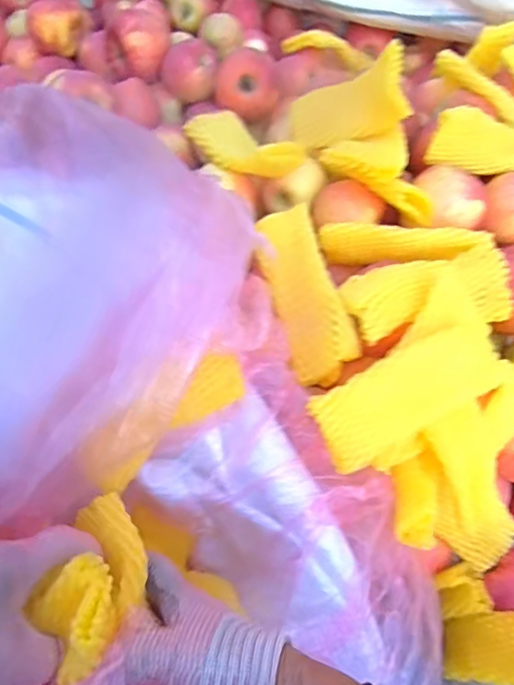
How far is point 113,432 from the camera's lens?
33.1 centimetres

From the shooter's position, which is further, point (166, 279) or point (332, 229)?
point (332, 229)

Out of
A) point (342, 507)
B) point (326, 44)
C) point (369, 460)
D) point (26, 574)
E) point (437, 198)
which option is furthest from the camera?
point (326, 44)

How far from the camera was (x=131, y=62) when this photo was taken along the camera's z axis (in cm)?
65.3

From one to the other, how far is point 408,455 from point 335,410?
97 millimetres

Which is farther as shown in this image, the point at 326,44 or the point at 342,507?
the point at 326,44

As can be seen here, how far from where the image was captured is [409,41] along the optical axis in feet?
2.731

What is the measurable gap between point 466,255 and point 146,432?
316 mm

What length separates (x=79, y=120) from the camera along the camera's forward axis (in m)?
0.354

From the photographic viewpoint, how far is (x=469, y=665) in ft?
1.624

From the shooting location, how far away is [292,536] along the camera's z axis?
1.334ft

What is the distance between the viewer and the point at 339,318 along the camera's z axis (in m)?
0.441

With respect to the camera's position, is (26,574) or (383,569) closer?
(26,574)

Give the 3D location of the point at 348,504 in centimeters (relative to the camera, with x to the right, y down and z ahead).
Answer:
(7.4, 13.1, 43.1)

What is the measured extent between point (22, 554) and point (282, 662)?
161 millimetres

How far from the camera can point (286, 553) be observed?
16.14 inches

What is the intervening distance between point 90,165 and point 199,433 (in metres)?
0.212

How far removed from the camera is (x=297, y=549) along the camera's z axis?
1.320 ft

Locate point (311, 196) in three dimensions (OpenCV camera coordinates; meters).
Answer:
(0.057, -0.153, 0.561)

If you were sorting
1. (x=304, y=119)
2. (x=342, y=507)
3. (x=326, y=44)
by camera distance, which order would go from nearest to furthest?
(x=342, y=507)
(x=304, y=119)
(x=326, y=44)

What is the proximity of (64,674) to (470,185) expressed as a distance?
1.668 ft

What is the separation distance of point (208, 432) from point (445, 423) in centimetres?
19.0

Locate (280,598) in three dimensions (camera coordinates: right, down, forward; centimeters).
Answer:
(1.8, 19.8, 41.3)
